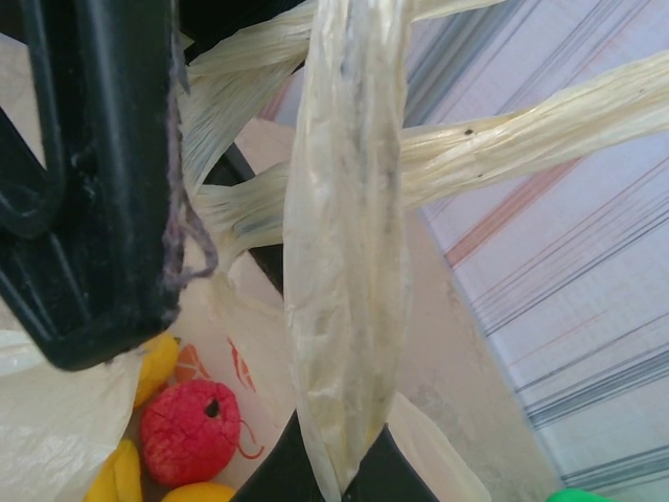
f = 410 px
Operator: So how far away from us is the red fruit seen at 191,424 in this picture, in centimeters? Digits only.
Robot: 26.6
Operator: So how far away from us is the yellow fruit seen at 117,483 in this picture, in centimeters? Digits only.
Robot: 22.8
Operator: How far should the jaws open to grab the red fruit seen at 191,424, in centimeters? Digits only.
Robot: 6.3
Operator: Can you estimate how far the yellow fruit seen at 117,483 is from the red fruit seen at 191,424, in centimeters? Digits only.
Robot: 5.0
